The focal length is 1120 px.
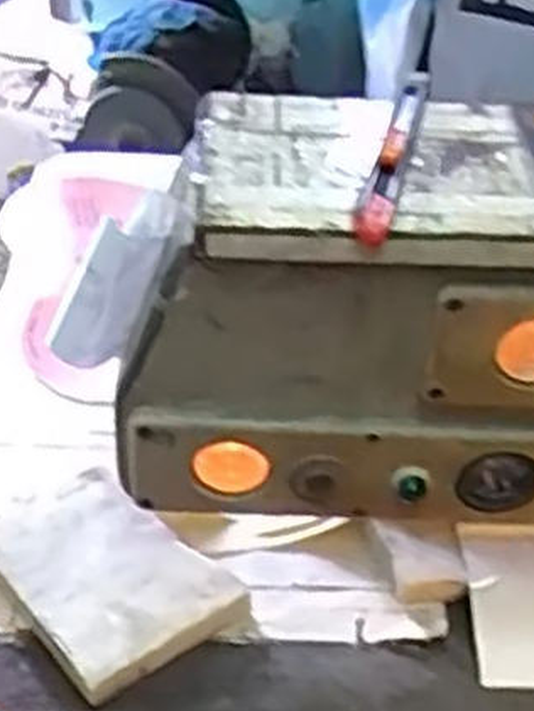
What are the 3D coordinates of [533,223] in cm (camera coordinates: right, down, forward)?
(11.1, -5.4, 47.5)

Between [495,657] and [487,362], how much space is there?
0.223 m

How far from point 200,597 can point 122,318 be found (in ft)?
0.685

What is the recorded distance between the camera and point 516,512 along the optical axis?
1.912 feet

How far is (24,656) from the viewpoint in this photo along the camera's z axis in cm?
63.8

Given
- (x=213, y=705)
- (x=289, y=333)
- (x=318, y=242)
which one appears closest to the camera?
(x=318, y=242)

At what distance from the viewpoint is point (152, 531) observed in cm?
69.5

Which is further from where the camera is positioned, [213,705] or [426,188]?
[213,705]

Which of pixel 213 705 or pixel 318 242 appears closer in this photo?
pixel 318 242

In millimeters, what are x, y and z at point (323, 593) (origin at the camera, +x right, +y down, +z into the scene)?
(35, 148, 689)

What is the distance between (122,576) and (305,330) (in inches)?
9.02

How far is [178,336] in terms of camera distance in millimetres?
523

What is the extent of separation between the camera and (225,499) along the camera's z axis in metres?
0.583

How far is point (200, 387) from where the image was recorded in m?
0.544

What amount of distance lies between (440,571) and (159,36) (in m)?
0.839

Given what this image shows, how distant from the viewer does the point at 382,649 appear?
0.658m

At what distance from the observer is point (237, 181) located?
494 millimetres

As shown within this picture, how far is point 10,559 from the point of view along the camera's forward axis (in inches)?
26.55

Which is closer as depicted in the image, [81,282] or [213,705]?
[81,282]

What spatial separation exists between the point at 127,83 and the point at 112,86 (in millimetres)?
17

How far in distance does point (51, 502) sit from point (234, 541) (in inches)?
4.71

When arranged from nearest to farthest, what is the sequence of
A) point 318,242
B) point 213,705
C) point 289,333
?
point 318,242
point 289,333
point 213,705

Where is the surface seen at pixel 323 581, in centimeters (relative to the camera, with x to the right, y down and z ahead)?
(3.6, 14.2, 69.5)
